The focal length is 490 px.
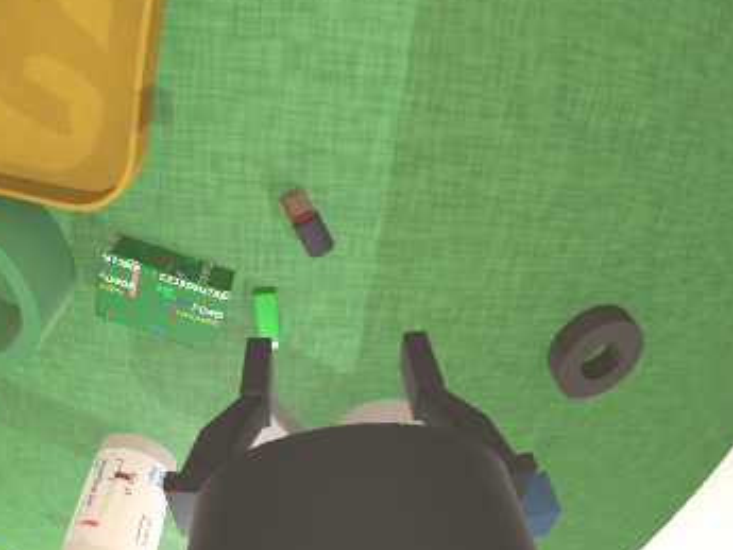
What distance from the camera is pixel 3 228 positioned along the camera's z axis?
0.628ft

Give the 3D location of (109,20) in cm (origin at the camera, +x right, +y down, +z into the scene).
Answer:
(-11.6, -11.2, 17.7)

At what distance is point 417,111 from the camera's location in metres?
0.220

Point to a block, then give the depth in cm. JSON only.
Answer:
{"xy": [540, 504], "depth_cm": 36.7}

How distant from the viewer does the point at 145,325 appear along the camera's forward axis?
245mm

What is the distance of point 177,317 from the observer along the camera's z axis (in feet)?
0.797

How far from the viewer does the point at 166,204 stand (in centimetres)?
23.2

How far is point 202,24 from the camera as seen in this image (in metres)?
0.187

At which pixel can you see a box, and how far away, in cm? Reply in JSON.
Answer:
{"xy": [162, 291], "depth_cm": 23.4}

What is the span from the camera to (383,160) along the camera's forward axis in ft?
0.758

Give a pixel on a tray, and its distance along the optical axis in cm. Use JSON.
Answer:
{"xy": [28, 22], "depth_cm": 17.0}

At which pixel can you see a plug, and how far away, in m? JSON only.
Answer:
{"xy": [307, 221], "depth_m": 0.230}

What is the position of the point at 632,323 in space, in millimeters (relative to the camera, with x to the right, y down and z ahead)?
(171, 37, 286)

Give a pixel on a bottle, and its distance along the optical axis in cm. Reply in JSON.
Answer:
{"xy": [113, 540], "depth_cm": 25.0}

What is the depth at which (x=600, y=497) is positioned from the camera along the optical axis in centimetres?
44.8
